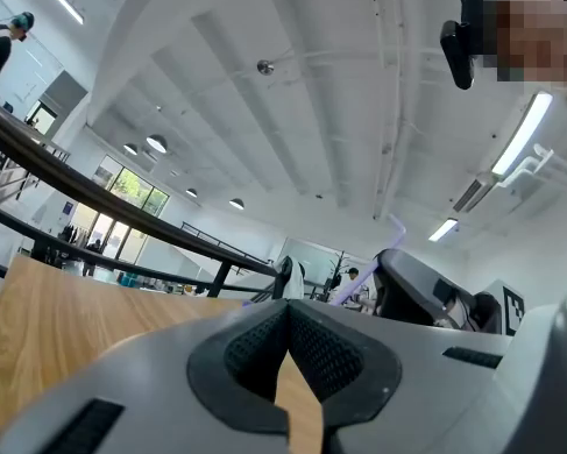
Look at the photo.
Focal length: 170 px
* **depth to the spot at [340, 132]:** 10 ft
* **depth to the spot at [295, 153]:** 14 ft
* **depth to the spot at [418, 232]:** 15 ft
* **depth to the spot at [445, 160]:** 8 ft
* **depth to the spot at [155, 139]:** 10 ft
* **depth to the spot at [339, 213]:** 19 ft
